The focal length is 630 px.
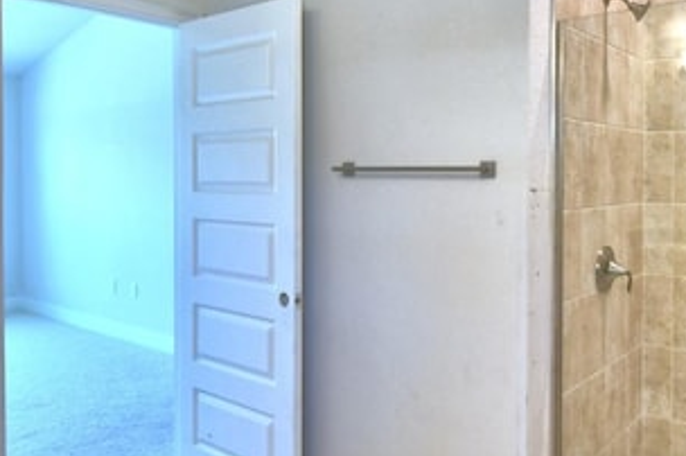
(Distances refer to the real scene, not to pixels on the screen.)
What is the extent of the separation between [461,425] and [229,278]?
43.3 inches

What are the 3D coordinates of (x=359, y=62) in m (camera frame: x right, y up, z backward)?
(0.08, 0.60, -2.25)

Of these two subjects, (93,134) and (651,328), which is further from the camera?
(93,134)

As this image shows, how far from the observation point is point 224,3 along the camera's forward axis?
2777 millimetres

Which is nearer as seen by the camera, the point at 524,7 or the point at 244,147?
the point at 524,7

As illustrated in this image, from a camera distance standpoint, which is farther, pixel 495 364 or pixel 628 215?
pixel 628 215

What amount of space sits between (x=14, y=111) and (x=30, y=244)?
140cm

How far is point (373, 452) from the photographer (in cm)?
234

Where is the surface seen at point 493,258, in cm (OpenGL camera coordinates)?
(48, -9, -192)

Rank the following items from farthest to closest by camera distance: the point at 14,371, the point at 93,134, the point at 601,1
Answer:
the point at 93,134 → the point at 14,371 → the point at 601,1

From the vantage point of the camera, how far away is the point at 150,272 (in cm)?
546

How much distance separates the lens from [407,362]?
2.20m

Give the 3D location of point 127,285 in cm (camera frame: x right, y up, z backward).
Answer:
(-175, -46, -574)

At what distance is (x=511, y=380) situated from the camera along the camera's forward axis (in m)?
1.91

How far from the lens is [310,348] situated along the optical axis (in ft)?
8.31

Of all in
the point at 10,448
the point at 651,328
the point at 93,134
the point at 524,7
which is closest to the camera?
the point at 524,7

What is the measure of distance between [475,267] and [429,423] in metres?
0.57

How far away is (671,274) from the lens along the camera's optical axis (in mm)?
2422

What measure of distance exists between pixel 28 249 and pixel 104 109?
2.05m

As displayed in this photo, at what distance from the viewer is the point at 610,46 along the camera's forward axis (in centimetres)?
213

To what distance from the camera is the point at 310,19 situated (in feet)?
7.92

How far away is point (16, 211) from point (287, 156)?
18.8 feet

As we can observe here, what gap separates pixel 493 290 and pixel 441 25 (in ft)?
2.86
